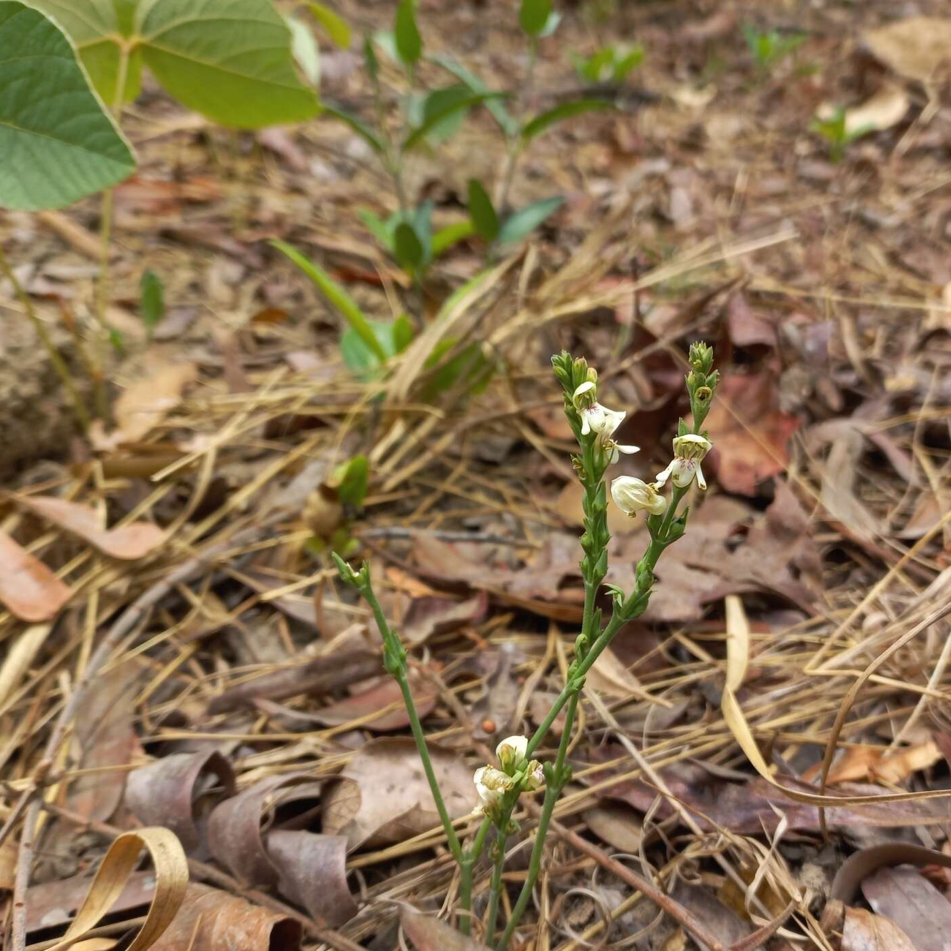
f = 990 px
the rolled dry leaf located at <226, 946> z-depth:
26.4 cm.
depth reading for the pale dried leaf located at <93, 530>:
38.8 cm.
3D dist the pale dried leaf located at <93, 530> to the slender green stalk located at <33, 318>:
9.1 cm.
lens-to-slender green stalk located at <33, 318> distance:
39.9 cm.
